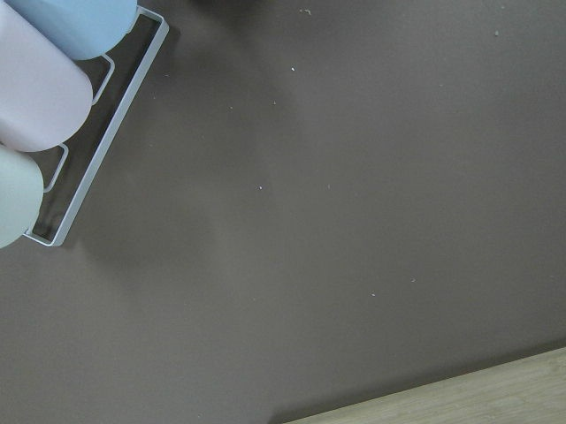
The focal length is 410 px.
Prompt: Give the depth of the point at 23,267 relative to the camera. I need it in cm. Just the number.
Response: 37.2

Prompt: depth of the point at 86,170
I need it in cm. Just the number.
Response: 37.3

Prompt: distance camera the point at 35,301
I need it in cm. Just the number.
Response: 36.9

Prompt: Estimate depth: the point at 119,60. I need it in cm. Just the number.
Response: 37.7

